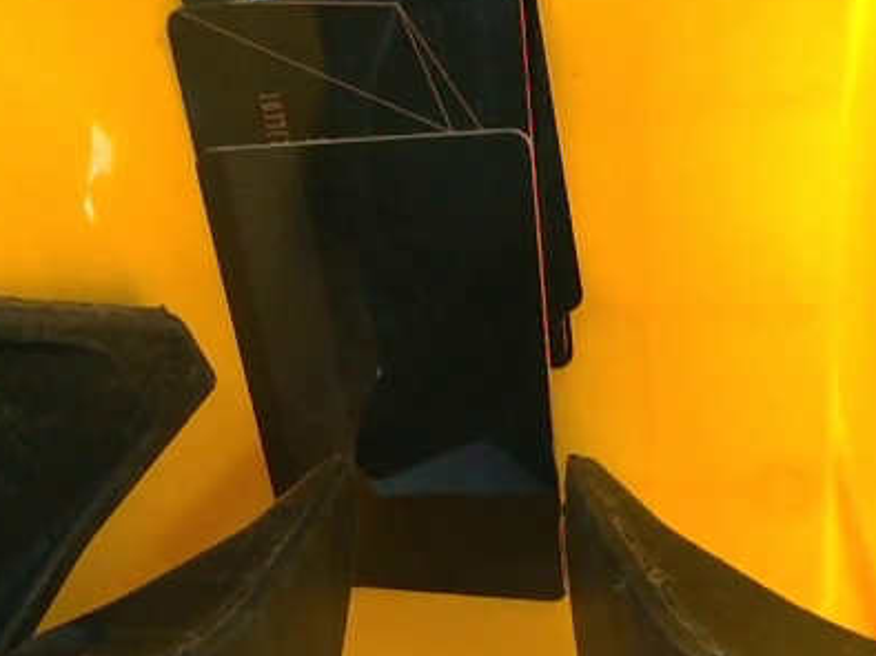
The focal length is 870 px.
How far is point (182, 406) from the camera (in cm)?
11.2
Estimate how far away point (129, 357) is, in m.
0.104
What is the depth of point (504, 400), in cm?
13.5
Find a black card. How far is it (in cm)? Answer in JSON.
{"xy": [380, 258], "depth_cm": 12.9}
